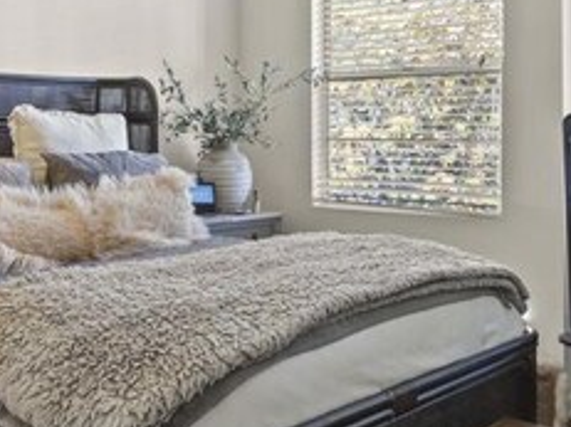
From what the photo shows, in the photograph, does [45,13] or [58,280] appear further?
[45,13]

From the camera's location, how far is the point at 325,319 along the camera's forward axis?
194cm

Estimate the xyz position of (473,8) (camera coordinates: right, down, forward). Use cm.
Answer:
(95, -105, 421)

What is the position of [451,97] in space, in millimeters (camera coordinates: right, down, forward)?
(844, -609, 4306)

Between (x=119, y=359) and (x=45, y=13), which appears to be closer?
(x=119, y=359)

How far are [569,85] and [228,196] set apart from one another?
176 centimetres

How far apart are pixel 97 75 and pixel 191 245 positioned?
60.9 inches

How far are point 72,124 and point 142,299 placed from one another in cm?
189

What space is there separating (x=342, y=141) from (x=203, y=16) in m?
1.13

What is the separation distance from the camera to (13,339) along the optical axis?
172 cm

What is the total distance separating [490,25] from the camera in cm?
415

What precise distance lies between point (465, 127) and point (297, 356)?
2674 millimetres

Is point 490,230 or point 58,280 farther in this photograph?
point 490,230

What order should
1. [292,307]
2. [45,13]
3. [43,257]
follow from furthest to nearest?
1. [45,13]
2. [43,257]
3. [292,307]

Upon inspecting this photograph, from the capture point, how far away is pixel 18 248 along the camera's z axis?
2610 millimetres

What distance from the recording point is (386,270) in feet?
7.65

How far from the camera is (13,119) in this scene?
347cm

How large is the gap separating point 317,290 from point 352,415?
0.99 ft

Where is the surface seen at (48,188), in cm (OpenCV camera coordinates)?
(-91, -10, 309)

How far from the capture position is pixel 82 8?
4.16 m

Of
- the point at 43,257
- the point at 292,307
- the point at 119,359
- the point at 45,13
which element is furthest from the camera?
the point at 45,13

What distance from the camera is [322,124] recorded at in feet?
15.7

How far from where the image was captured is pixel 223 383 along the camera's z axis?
167 cm
